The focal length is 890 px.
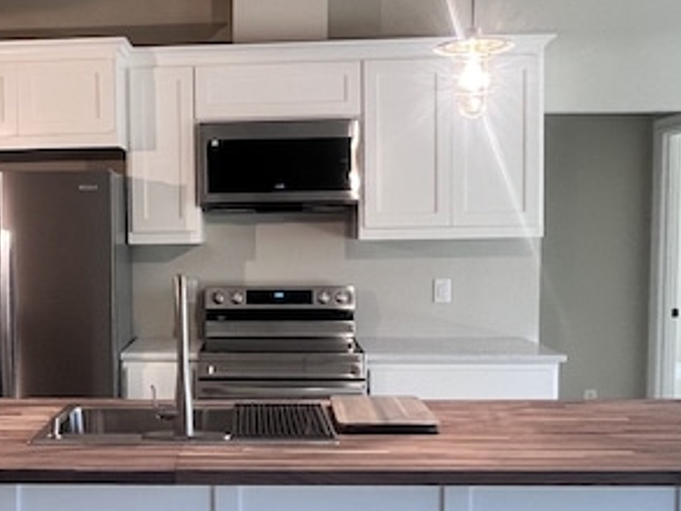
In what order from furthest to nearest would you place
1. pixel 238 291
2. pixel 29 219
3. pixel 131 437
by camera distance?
pixel 238 291
pixel 29 219
pixel 131 437

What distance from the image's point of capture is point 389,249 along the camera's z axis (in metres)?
4.33

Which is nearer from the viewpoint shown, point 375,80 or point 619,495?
point 619,495

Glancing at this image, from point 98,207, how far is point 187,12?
1213mm

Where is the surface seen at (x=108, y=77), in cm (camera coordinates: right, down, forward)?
(-98, -75, 370)

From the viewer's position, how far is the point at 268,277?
14.0 ft

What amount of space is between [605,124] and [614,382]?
150cm

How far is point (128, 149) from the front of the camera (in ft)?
12.7

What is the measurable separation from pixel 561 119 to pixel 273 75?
7.33 ft

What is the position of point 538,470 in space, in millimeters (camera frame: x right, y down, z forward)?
(396, 443, 1914)

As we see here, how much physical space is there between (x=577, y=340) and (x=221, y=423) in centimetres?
358

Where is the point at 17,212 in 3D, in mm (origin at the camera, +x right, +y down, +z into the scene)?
(-1311, -178, 3486)

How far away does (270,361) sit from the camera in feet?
12.3

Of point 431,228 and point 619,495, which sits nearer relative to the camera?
point 619,495

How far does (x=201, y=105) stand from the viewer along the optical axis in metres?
3.89

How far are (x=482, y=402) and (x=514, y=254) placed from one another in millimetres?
1816

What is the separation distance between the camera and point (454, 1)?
434 centimetres

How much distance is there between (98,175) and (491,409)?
186 centimetres

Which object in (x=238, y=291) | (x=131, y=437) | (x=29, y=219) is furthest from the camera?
(x=238, y=291)

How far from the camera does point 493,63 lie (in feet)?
13.1

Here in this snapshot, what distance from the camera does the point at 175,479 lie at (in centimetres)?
183

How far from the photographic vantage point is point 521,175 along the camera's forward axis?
4.04m

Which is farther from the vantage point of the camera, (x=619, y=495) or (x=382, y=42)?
(x=382, y=42)
